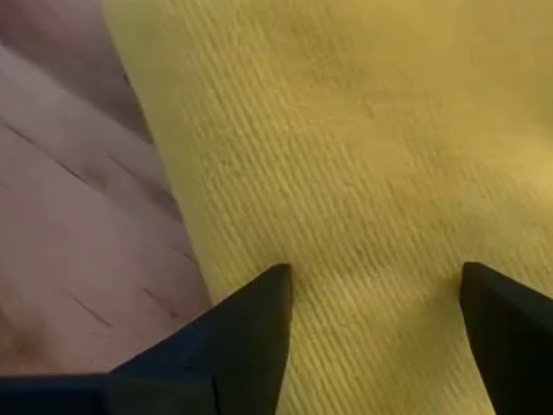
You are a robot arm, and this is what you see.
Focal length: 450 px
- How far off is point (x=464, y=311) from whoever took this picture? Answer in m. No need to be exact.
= 0.10
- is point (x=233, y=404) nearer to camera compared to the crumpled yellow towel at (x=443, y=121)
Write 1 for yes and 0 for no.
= 1
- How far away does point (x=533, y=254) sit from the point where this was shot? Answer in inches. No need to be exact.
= 4
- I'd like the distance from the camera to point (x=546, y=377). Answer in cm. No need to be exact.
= 6
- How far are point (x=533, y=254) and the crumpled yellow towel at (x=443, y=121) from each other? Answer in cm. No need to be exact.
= 4
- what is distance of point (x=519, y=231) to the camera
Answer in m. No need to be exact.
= 0.11
